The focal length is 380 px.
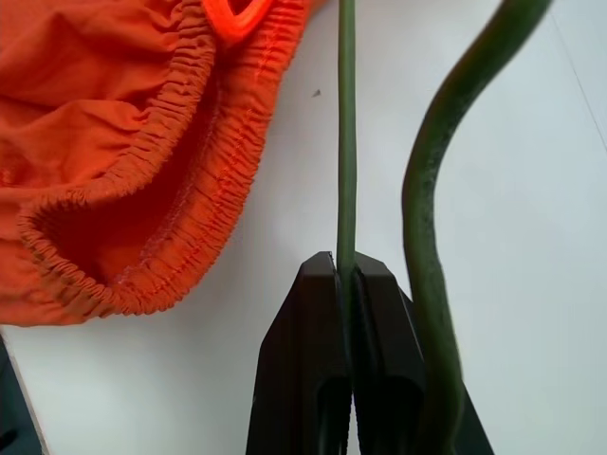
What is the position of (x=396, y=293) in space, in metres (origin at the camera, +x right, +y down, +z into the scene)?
(0.018, 0.012, 0.071)

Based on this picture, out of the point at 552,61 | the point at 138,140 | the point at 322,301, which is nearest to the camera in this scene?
the point at 322,301

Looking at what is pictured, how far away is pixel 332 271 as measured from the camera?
77 millimetres

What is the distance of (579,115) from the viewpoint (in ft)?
0.88

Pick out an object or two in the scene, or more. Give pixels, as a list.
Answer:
- wire (346, 141)

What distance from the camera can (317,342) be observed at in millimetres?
61

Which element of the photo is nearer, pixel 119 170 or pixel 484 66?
pixel 484 66

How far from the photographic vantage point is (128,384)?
145 millimetres

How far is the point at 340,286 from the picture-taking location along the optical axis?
0.07m

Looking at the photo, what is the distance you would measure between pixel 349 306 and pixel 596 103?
31.6cm

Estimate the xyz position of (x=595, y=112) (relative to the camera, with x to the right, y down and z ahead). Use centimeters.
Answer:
(22.2, -8.8, 27.6)

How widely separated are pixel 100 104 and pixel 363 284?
3.70 inches

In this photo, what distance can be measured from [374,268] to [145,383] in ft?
0.38

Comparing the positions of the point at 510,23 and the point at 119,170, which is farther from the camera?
the point at 119,170

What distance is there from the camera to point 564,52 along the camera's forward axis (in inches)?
10.72

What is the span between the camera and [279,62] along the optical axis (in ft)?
0.32

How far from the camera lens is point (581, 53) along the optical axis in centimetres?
28.0

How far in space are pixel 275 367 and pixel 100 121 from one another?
0.294ft
